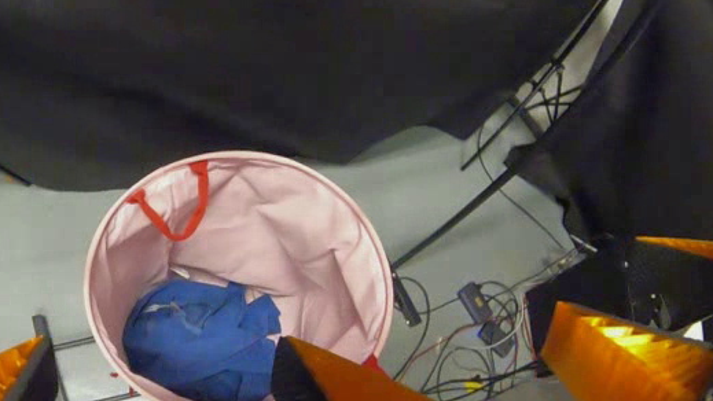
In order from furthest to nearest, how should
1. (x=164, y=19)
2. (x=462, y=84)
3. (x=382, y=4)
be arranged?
(x=462, y=84) → (x=382, y=4) → (x=164, y=19)

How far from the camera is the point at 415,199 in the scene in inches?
48.95

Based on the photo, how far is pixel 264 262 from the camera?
0.753m

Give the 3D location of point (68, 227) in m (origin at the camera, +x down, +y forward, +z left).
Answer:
(0.082, 0.875, 0.675)

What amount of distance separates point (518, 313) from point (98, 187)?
119.5cm

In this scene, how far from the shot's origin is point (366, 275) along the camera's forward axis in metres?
0.567

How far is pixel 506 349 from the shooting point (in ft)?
3.591

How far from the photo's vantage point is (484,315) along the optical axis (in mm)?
1114

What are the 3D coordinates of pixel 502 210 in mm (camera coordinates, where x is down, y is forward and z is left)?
(39, 1334, -469)

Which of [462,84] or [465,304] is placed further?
[465,304]

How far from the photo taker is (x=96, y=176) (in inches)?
34.32

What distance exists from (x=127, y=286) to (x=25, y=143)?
0.421m

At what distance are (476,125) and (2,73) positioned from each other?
1.227 m

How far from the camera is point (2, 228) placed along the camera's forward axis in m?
0.800

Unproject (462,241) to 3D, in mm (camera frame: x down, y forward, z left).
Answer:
(125, 1217, -307)

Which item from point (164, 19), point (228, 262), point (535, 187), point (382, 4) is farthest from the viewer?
point (535, 187)

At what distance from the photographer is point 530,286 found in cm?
122.6

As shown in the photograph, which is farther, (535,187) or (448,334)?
(535,187)

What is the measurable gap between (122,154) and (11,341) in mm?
549

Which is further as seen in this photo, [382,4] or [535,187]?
[535,187]

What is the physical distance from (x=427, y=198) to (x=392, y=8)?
27.84 inches

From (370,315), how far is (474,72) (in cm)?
61.3

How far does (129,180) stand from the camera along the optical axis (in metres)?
0.929
